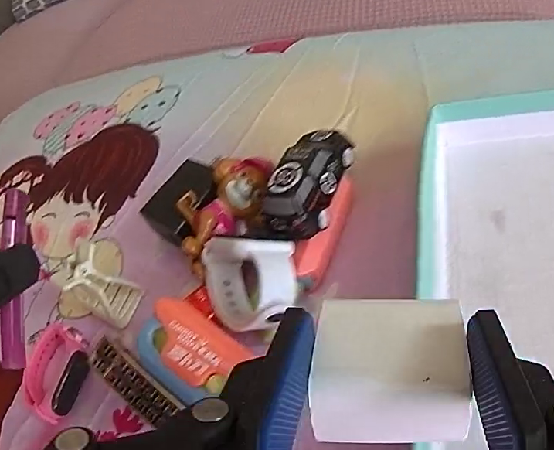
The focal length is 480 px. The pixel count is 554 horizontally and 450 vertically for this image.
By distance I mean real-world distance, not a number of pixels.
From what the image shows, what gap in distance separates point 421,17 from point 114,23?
1.688 ft

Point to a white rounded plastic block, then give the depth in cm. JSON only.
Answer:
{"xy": [388, 369], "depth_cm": 10.6}

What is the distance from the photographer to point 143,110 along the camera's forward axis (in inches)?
17.07

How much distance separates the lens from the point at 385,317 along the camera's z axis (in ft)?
0.392

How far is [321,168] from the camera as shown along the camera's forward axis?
24.6cm

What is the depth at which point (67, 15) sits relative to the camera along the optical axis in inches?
35.98

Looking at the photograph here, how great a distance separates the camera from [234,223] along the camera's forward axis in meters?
0.274

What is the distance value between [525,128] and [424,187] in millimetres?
82

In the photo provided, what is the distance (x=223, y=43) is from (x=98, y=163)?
0.194 meters

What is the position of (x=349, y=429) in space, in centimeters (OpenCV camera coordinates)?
(1.6, 5.2, 11.2)

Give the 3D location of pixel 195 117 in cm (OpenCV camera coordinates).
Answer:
(-7.1, -8.9, 39.1)

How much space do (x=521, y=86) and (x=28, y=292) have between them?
0.401 metres

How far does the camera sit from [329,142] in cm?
25.6

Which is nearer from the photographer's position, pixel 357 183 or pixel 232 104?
pixel 357 183

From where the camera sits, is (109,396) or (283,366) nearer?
(283,366)

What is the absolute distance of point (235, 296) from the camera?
25.3 centimetres

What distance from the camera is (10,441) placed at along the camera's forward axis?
0.263m

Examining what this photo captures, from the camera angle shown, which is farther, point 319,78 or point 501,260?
point 319,78
